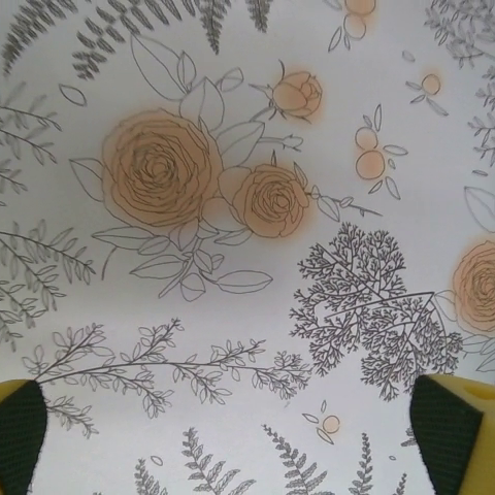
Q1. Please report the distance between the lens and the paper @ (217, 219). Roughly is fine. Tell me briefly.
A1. Looks like 6 in.

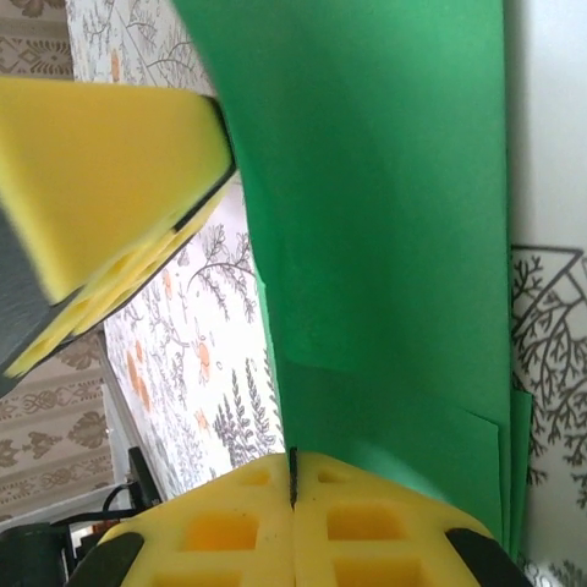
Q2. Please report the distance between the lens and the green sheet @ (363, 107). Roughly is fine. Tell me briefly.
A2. Looks like 3 in.

